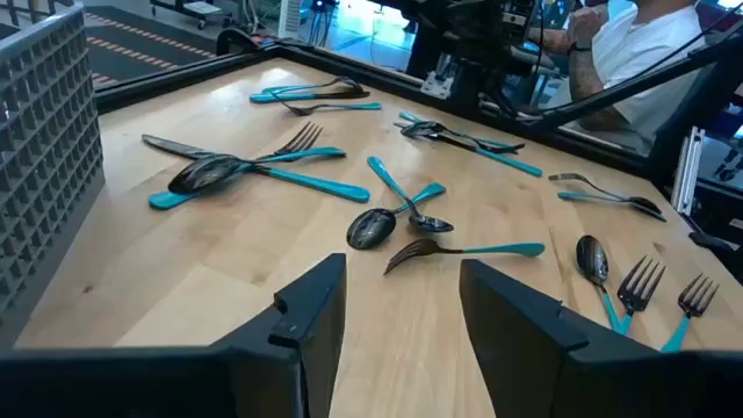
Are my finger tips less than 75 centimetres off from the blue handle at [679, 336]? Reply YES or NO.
YES

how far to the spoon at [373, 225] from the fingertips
21.8 centimetres from the fingertips.

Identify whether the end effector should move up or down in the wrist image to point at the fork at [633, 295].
Camera frame says down.

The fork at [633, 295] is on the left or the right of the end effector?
That's right.

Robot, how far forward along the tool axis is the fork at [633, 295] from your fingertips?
20.6 centimetres ahead.

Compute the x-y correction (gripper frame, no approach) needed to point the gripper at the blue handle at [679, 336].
Go 25.2 centimetres to the right and 15.4 centimetres down.

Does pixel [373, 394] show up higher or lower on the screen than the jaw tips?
Pixel [373, 394] is lower in the image.

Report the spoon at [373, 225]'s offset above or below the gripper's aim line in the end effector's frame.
In the gripper's own frame, the vertical correction needed to align with the spoon at [373, 225] is 6.7 centimetres down.

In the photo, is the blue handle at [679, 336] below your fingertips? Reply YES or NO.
YES.

